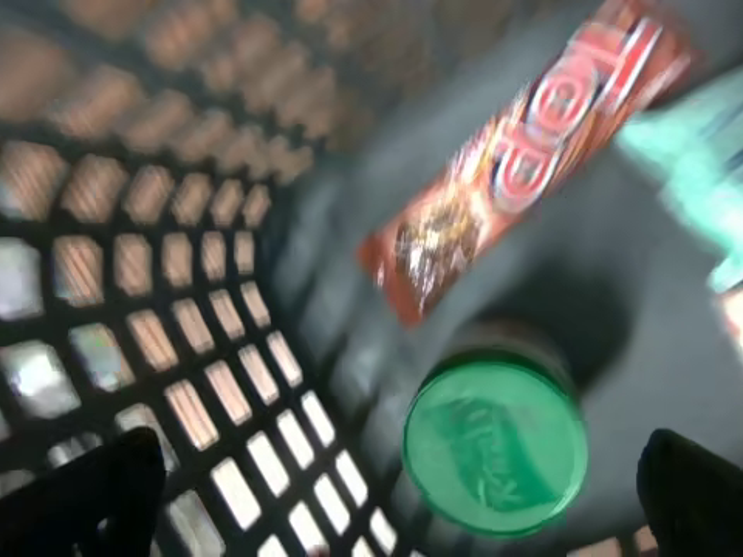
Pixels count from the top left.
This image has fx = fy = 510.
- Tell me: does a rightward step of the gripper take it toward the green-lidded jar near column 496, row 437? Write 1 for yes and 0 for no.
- 1
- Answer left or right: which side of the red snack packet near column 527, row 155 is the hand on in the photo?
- Left
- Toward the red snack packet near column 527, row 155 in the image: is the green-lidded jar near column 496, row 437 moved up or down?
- Up
